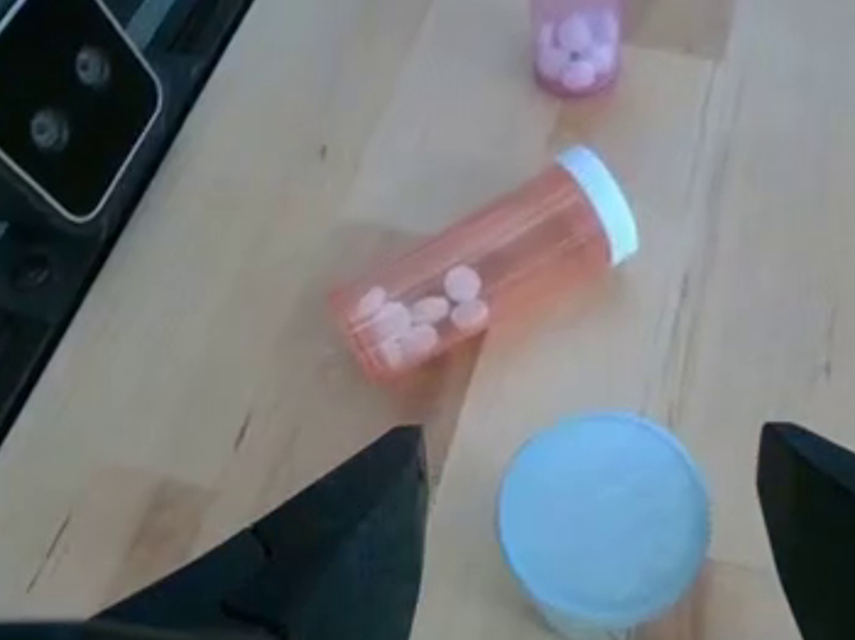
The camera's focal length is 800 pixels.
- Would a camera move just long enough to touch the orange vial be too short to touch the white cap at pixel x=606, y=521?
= no
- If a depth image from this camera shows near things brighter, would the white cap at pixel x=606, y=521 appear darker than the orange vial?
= no
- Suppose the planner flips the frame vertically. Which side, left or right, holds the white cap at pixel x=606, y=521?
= right
